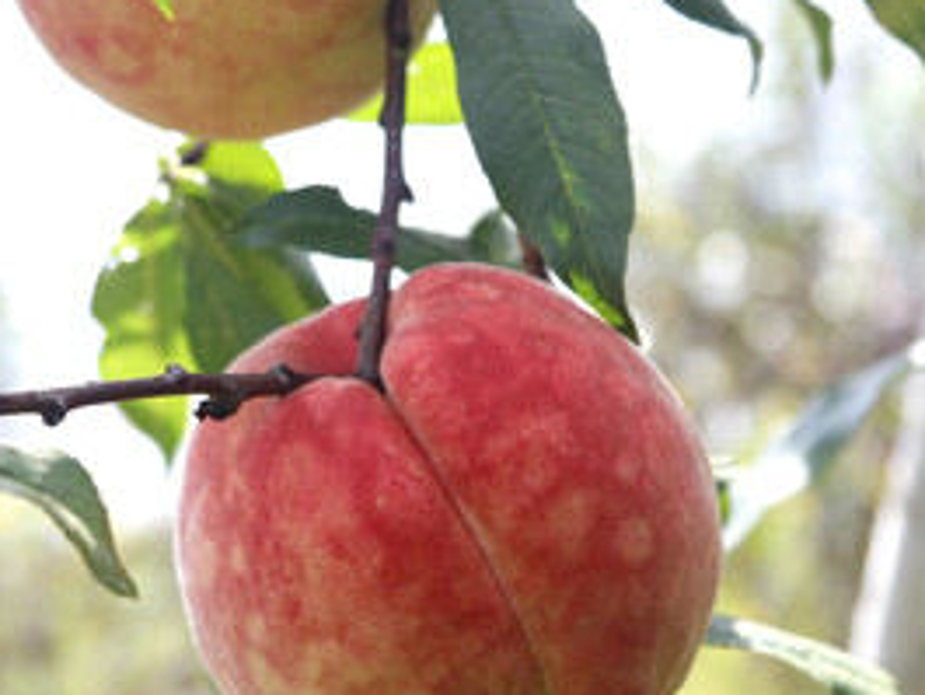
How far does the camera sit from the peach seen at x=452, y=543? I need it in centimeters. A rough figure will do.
Its depth is about 37 centimeters.

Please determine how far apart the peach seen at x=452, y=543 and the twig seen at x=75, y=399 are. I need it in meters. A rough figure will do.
About 0.06 meters.

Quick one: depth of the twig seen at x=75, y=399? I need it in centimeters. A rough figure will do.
Maybe 36 centimeters.

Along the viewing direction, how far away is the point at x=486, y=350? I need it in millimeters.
I'd estimate 382 millimeters.

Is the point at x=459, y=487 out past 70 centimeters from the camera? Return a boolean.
false

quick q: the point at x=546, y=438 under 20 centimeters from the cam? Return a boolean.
false

